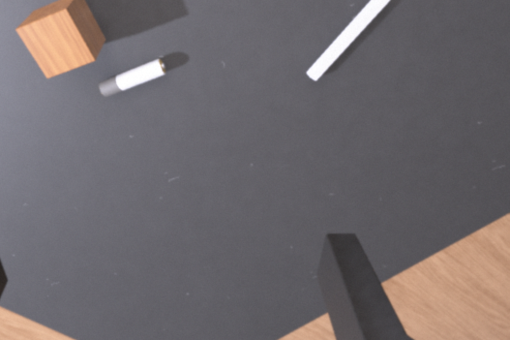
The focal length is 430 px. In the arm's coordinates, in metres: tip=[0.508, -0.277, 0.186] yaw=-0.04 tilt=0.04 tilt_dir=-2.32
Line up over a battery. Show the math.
Battery: pixel (132, 77)
Going straight down, the gripper lands at: (182, 44)
Error right in the picture ≈ -0.033 m
Error up in the picture ≈ -0.019 m
Picture right, in the arm's axes = (cos(yaw), sin(yaw)) = (cos(-0.04), sin(-0.04)) = (0.999, -0.040)
Picture up, in the arm's axes = (-sin(yaw), cos(yaw)) = (0.040, 0.999)
Move = error right × picture right + error up × picture up = -0.033 × (0.999, -0.040) + (-0.019) × (0.040, 0.999) = (-0.034, -0.018) m
Goal = tip + move = (0.508, -0.277) + (-0.034, -0.018) = (0.474, -0.295) m
Length of the move = √((-0.034)² + (-0.018)²) = 0.038 m
Lined up before the move (within 0.02 m)? 0.038 ≥ 0.02, so no
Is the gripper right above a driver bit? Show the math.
Driver bit: pixel (348, 35)
Going straight down, the gripper lands at: (182, 44)
Error right in the picture ≈ 0.102 m
Error up in the picture ≈ 0.009 m
Picture right, in the arm's axes = (cos(yaw), sin(yaw)) = (cos(-0.04), sin(-0.04)) = (0.999, -0.040)
Picture up, in the arm's axes = (-sin(yaw), cos(yaw)) = (0.040, 0.999)
Move = error right × picture right + error up × picture up = 0.102 × (0.999, -0.040) + 0.009 × (0.040, 0.999) = (0.102, 0.005) m
Goal = tip + move = (0.508, -0.277) + (0.102, 0.005) = (0.610, -0.272) m
Length of the move = √(0.102² + 0.005²) = 0.102 m
Lined up (within 0.02 m)? 0.102 ≥ 0.02, so no
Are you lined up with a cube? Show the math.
Cube: pixel (62, 35)
Going straight down, the gripper lands at: (182, 44)
Error right in the picture ≈ -0.066 m
Error up in the picture ≈ 0.018 m
Picture right, in the arm's axes = (cos(yaw), sin(yaw)) = (cos(-0.04), sin(-0.04)) = (0.999, -0.040)
Picture up, in the arm's axes = (-sin(yaw), cos(yaw)) = (0.040, 0.999)
Move = error right × picture right + error up × picture up = -0.066 × (0.999, -0.040) + 0.018 × (0.040, 0.999) = (-0.065, 0.021) m
Goal = tip + move = (0.508, -0.277) + (-0.065, 0.021) = (0.443, -0.256) m
Length of the move = √((-0.065)² + 0.021²) = 0.068 m
Lined up (within 0.02 m)? 0.068 ≥ 0.02, so no
